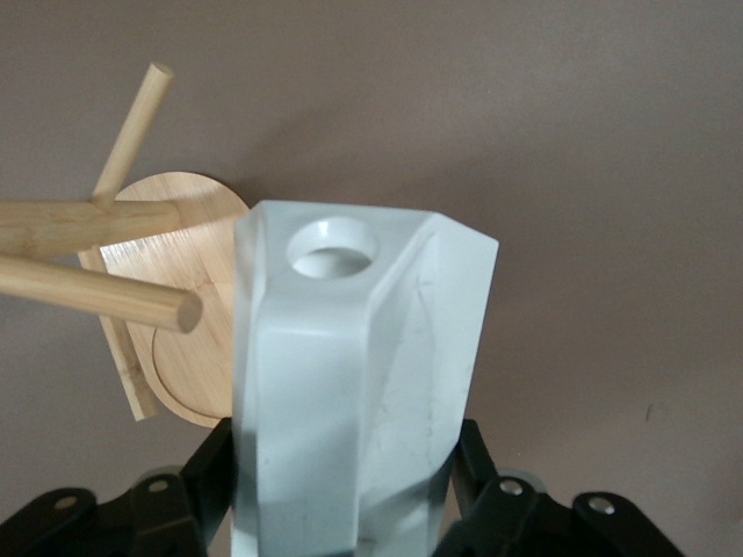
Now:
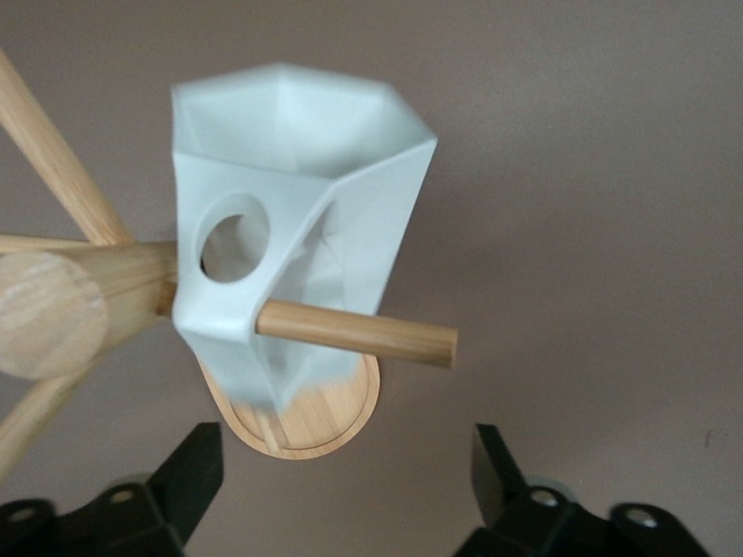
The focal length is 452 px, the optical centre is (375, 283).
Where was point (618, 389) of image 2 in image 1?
[558, 363]
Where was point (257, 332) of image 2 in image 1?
moved
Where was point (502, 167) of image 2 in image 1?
[438, 134]
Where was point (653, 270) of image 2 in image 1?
[596, 243]
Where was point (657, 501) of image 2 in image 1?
[596, 474]
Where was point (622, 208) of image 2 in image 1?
[566, 178]
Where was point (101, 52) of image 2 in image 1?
out of view
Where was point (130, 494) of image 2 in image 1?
on the gripper
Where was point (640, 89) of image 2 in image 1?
[586, 54]
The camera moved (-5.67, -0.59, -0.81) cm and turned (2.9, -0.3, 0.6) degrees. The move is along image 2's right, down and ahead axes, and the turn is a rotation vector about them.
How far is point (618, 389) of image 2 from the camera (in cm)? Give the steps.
In image 1: (558, 363)
Lens distortion: small
Corrected for the turn = (558, 363) rotated by (-2.9, 0.3, -0.6) degrees = (564, 385)
Shift in x = 564 - 618 = -54 px
Pixels from centre = 564 - 375 = 189 px
Depth = (focal length × move right - pixels from centre × move ahead) / shift = (452 × (-5.67) - 189 × (-0.81)) / (-54) = (-2562.84 - (-153.09)) / (-54) = -2409.75 / (-54) = 44.6 cm
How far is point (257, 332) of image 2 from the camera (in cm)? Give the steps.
In image 1: it moved, so can't triangulate
Depth ≈ 11.4 cm
